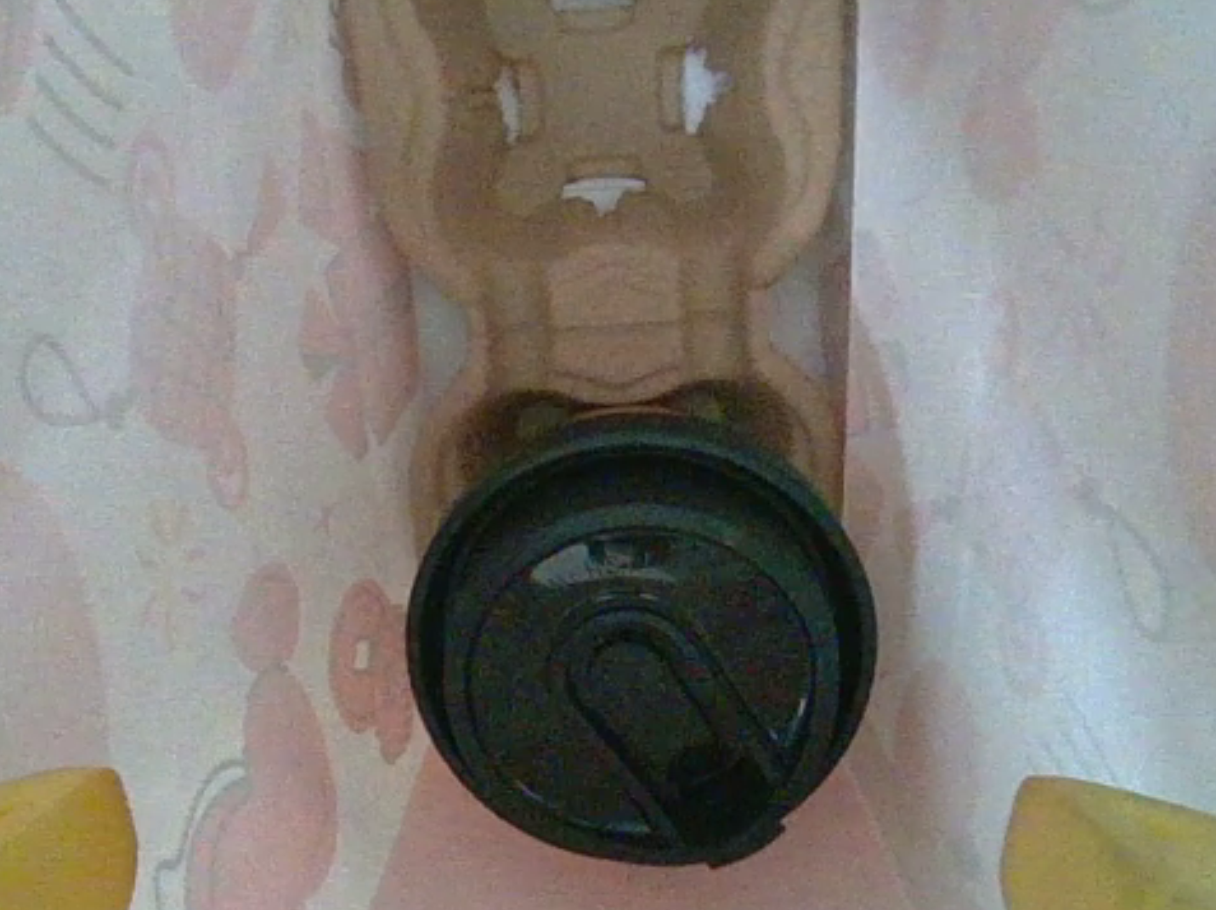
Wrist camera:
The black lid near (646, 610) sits 17.3 centimeters from the camera.
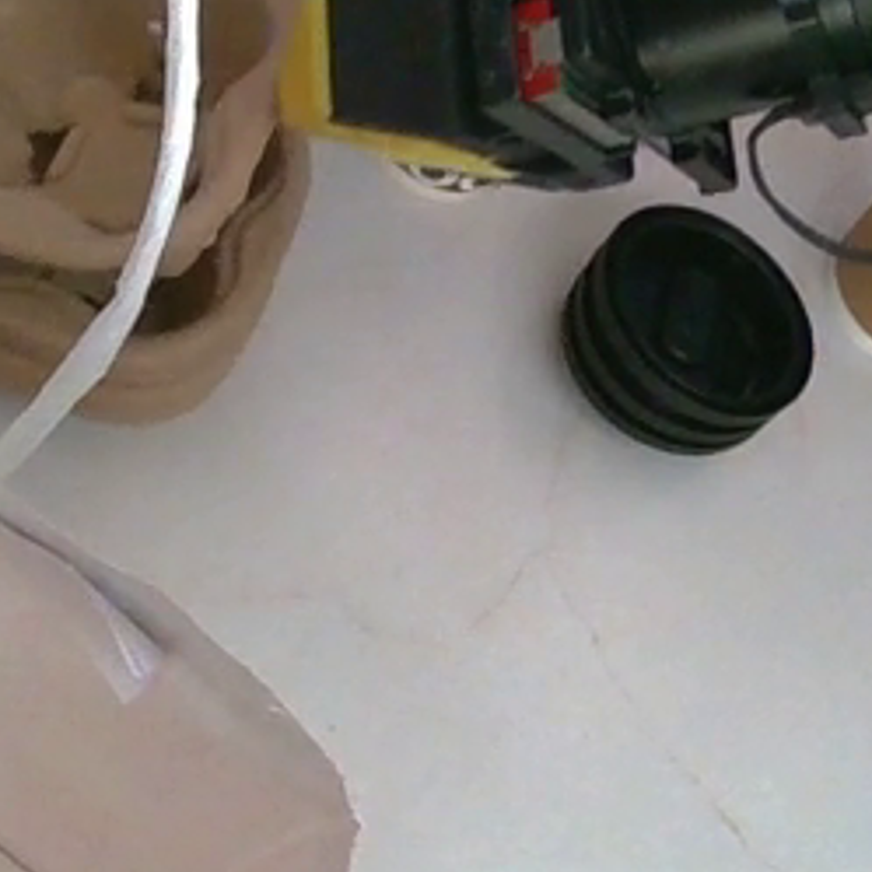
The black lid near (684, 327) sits 51.5 centimeters from the camera.
